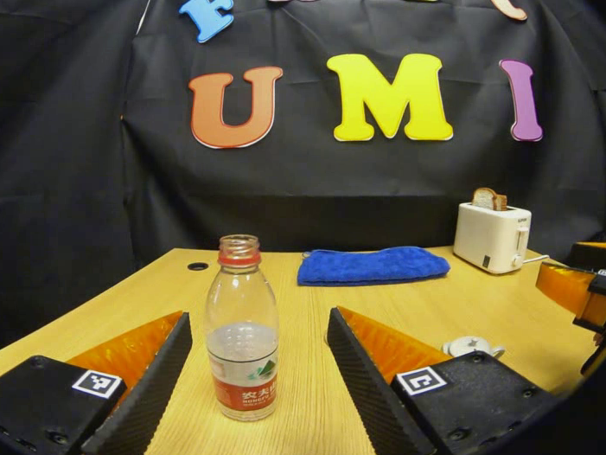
Q1. Which has the larger distance to the camera, the point at (149, 75) or the point at (90, 340)?
A1. Of the point at (149, 75) and the point at (90, 340), the more distant from the viewpoint is the point at (149, 75).

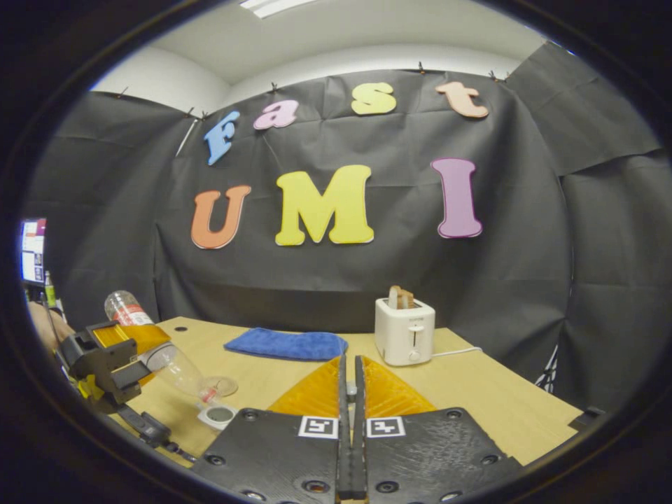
Q2. Which has the larger distance to the camera, the point at (400, 330) or the point at (487, 304)?
A2. Of the point at (400, 330) and the point at (487, 304), the more distant from the viewpoint is the point at (487, 304).

